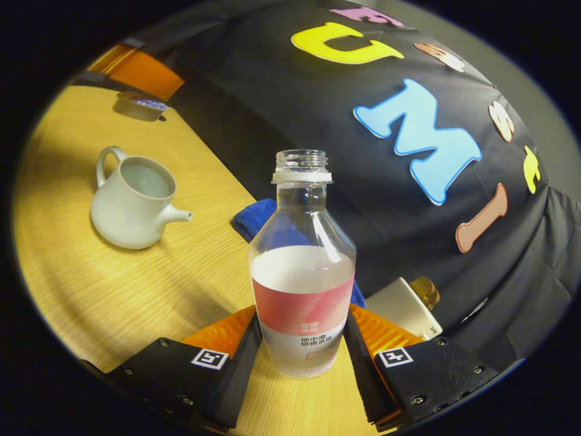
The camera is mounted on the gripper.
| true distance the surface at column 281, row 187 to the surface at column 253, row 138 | 391 millimetres. |
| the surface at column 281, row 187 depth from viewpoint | 102 millimetres. |
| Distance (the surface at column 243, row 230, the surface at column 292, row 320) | 254 millimetres. |
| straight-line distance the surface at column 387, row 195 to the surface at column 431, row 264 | 286 millimetres. |
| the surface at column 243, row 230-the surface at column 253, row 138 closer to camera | The surface at column 243, row 230. |
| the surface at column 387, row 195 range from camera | 412 millimetres. |
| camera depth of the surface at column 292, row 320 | 91 millimetres. |
